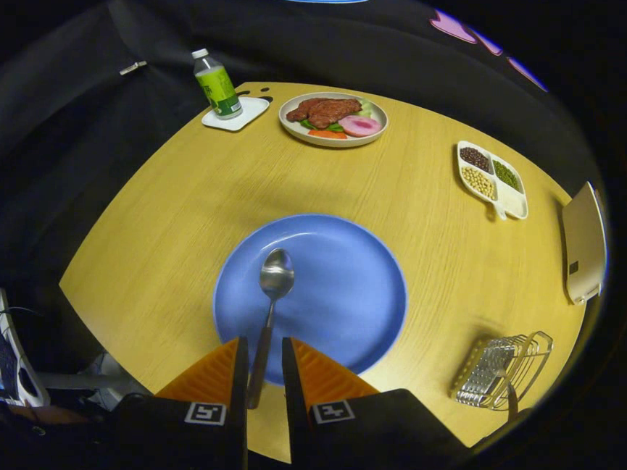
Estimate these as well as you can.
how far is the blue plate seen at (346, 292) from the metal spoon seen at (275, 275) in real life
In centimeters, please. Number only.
8.0
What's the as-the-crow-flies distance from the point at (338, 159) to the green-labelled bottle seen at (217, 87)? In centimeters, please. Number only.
30.6
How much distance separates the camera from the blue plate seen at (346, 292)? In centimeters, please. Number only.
24.8
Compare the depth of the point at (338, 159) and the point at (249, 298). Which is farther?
point at (338, 159)
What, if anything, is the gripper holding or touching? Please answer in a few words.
The handle of a spoon, apparently
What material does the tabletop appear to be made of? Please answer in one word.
Wood
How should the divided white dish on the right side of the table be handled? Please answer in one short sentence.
Keep it level while lifting it so that the contents of its compartments do not spill or mix.
